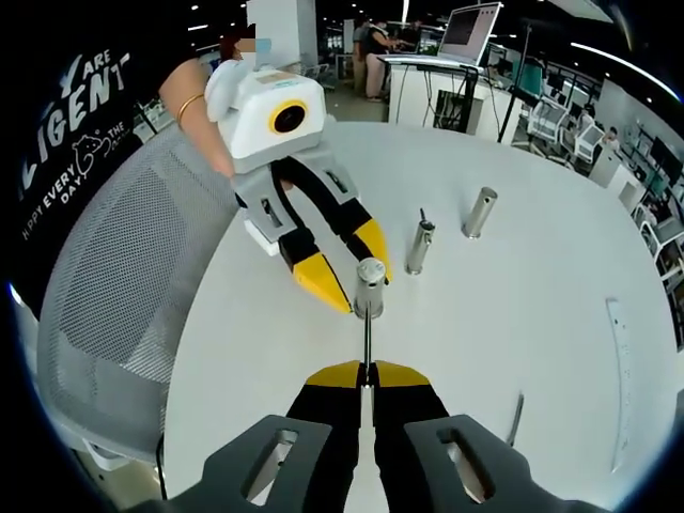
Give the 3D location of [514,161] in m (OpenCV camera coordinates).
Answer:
(0.356, -0.225, 0.380)

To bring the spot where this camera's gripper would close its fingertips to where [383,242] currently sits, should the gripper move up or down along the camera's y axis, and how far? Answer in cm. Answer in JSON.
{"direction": "up", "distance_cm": 7.7}

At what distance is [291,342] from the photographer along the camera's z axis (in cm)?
18.3

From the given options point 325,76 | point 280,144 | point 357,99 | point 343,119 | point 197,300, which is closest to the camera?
point 280,144

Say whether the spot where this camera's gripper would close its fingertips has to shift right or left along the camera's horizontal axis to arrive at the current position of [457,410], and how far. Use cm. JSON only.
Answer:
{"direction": "right", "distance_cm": 8.0}

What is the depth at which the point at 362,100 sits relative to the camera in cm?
287.1

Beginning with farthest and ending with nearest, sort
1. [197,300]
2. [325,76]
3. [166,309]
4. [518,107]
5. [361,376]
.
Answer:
[325,76] > [518,107] > [166,309] > [197,300] > [361,376]

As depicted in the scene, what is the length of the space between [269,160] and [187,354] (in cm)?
20.1

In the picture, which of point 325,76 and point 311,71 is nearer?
point 311,71

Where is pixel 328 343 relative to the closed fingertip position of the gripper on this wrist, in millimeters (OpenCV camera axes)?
(-27, 7, 58)

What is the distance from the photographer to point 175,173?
21.4 cm

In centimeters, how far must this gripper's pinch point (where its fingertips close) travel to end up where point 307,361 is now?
6.9

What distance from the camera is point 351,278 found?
0.220m

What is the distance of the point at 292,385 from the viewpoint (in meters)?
0.161

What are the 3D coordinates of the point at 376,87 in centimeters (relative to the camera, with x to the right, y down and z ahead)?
(32.4, -273.2, 274.9)

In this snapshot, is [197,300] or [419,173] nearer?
[197,300]

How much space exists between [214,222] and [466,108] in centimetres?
84.0

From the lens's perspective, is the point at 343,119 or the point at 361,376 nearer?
the point at 361,376

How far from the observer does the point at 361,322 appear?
194 mm

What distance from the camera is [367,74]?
2.750 metres

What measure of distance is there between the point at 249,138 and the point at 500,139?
197.6cm

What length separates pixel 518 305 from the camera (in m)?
0.195

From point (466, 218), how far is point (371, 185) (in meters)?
0.138

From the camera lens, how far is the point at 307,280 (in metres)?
0.145

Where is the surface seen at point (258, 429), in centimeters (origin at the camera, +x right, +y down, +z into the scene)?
(-2.9, 4.9, 4.9)

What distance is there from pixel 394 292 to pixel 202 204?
282mm

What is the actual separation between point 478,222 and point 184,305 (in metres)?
0.402
